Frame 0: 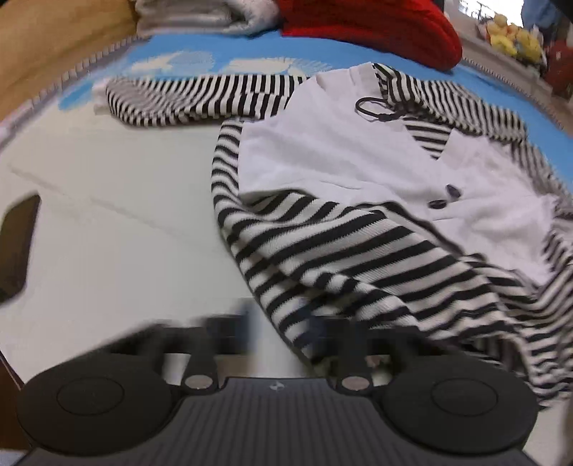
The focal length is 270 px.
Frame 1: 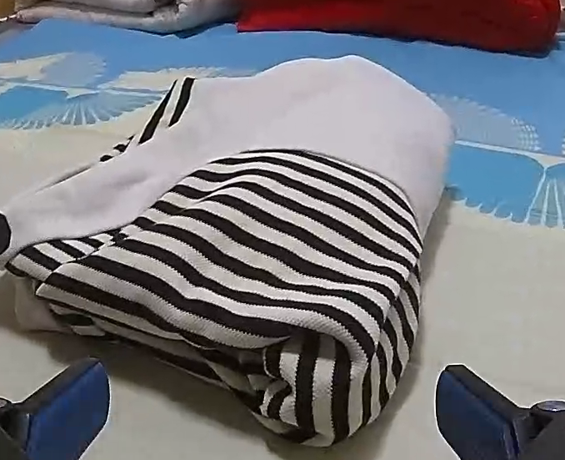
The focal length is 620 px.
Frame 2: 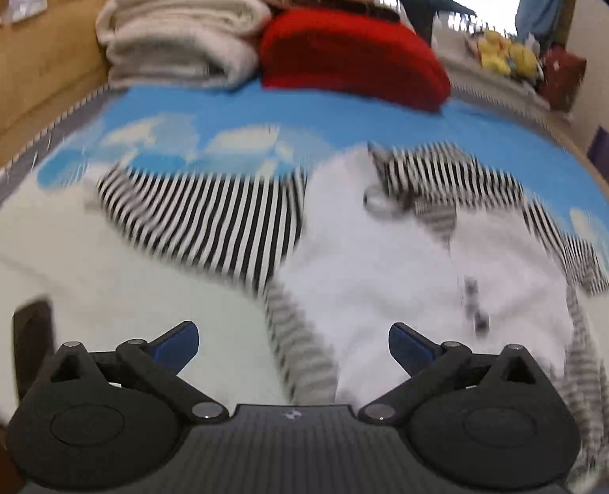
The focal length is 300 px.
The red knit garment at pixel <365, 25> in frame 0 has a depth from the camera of 59.6 cm.
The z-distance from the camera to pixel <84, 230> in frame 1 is 37.3 cm.
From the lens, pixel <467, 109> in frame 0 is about 36.0 cm away.
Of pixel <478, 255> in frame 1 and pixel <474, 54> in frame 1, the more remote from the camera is pixel <474, 54> in frame 1.
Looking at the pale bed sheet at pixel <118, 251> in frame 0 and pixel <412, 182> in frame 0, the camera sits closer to the pale bed sheet at pixel <118, 251> in frame 0.
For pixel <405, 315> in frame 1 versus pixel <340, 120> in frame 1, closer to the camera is pixel <405, 315> in frame 1.
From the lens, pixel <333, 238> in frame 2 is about 39.9 cm away.
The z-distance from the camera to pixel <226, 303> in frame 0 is 19.5 cm.
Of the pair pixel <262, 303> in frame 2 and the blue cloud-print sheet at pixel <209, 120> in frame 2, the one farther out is the blue cloud-print sheet at pixel <209, 120> in frame 2.
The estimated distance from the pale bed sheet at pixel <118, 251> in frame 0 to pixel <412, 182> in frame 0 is 30.3 cm.
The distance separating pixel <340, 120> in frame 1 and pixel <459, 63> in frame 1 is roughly 59.0 cm.
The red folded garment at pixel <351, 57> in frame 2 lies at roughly 70.6 cm from the camera.
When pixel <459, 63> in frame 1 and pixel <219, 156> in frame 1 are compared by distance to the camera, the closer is pixel <219, 156> in frame 1.
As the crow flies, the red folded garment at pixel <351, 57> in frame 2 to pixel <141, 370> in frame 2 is 87.7 cm.
